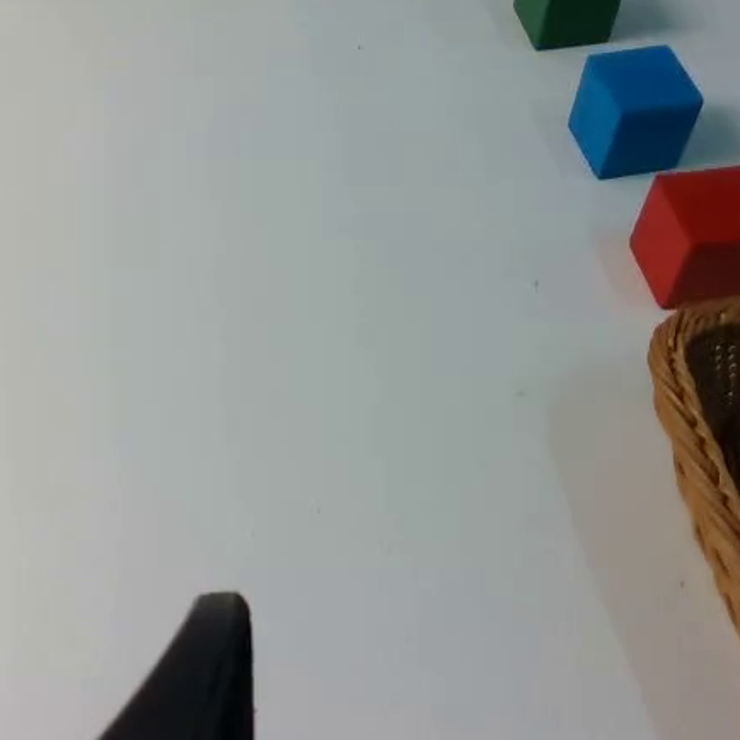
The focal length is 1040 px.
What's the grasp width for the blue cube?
7.4 centimetres

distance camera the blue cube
56.4 centimetres

